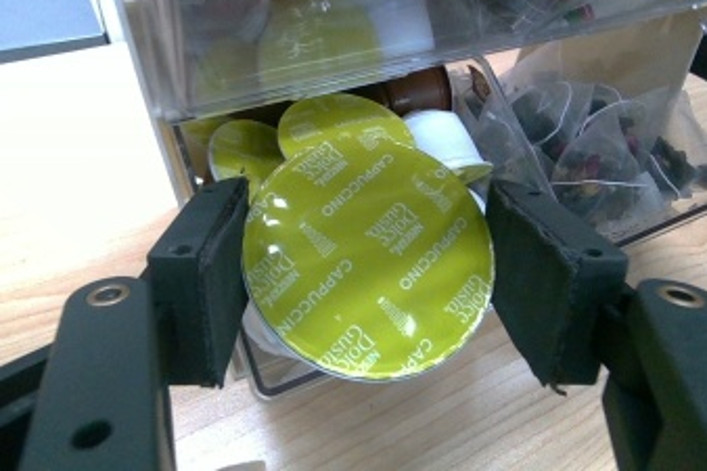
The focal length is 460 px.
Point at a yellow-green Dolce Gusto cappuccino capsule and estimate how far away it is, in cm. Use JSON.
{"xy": [365, 256], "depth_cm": 8.5}
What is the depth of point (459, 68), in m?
0.236
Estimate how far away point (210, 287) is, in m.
0.073
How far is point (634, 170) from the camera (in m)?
0.199
